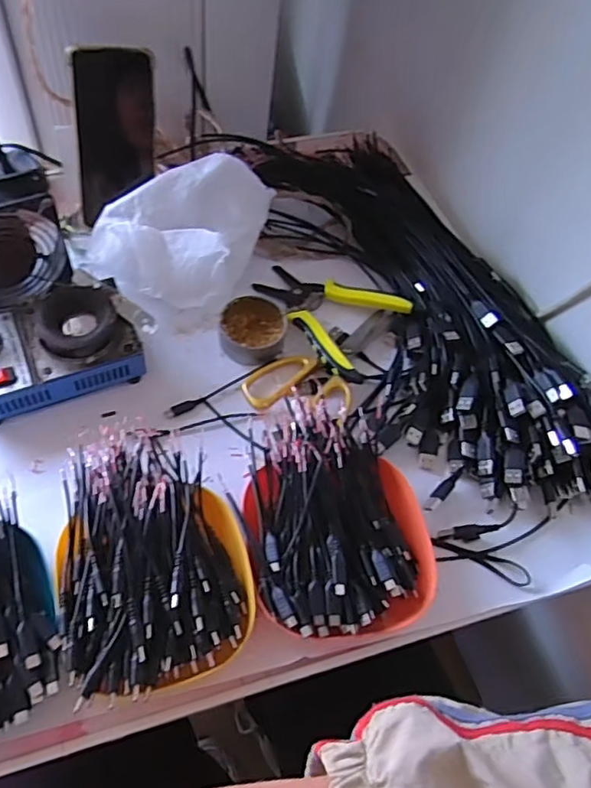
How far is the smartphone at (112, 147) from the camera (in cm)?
57.5
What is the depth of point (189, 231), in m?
0.527
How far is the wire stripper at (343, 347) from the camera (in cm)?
57.8
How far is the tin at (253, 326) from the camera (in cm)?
56.4
